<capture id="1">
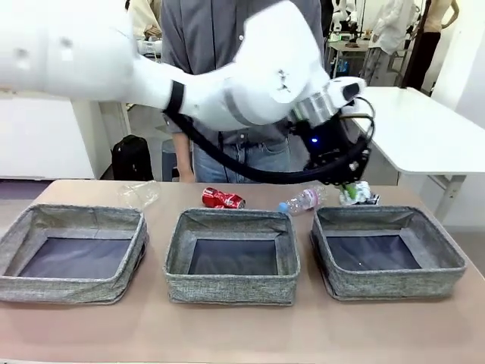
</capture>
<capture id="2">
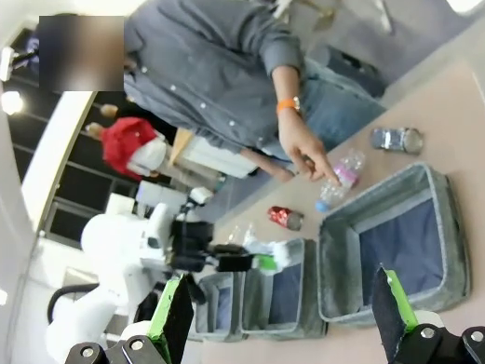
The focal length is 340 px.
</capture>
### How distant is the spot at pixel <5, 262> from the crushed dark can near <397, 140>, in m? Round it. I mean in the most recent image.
4.68 m

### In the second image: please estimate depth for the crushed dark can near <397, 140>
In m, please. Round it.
0.62 m

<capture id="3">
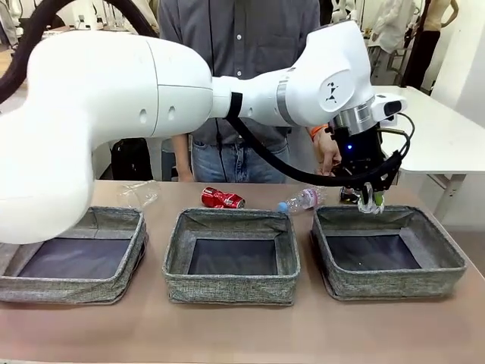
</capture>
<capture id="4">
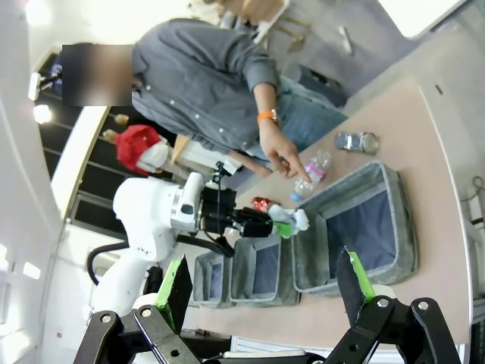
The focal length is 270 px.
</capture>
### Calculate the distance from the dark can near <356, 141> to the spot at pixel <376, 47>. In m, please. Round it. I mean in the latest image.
1.73 m

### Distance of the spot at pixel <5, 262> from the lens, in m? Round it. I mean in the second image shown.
3.63 m

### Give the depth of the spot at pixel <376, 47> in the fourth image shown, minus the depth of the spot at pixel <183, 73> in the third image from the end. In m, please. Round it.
0.92 m

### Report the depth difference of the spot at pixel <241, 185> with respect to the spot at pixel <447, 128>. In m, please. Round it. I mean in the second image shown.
3.05 m

